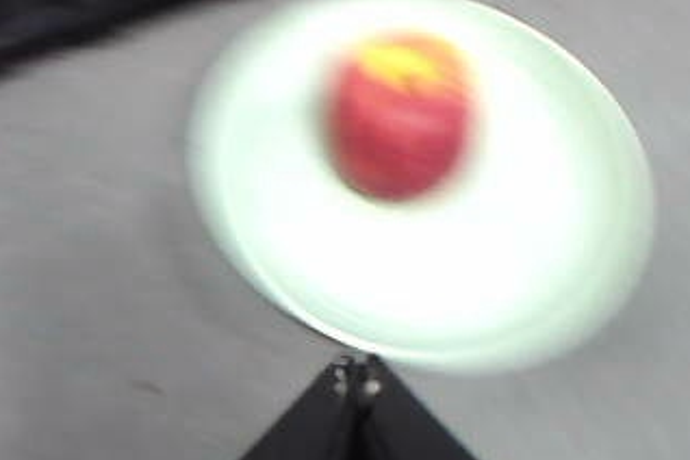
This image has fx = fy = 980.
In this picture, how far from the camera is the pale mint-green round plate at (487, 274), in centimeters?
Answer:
44.4 centimeters
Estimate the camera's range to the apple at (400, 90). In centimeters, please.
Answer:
42.1 centimeters
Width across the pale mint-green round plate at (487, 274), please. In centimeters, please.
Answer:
23.2 centimeters
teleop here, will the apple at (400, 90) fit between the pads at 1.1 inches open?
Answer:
nope
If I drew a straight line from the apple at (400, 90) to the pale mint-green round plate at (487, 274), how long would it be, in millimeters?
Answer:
93 millimeters
